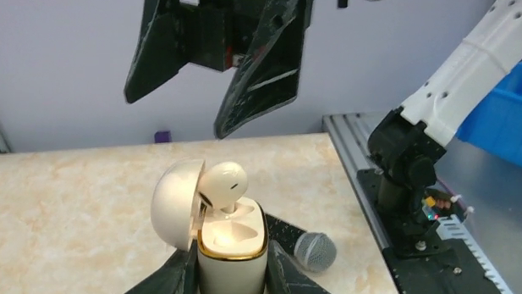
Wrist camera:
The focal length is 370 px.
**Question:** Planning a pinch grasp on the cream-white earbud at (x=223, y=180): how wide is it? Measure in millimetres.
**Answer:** The cream-white earbud at (x=223, y=180) is roughly 15 millimetres across.

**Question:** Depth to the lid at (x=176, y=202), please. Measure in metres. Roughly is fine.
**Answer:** Relative to the camera, the lid at (x=176, y=202) sits at a depth of 0.11 metres.

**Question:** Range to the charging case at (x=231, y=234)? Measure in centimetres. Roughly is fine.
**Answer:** In this image, the depth of the charging case at (x=231, y=234) is roughly 12 centimetres.

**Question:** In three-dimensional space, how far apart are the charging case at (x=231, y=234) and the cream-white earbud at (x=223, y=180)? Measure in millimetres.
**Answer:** The 3D distance between the charging case at (x=231, y=234) and the cream-white earbud at (x=223, y=180) comes to 18 millimetres.

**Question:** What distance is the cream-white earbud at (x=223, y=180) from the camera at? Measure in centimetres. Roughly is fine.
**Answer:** Along the camera's viewing axis, the cream-white earbud at (x=223, y=180) is 12 centimetres out.

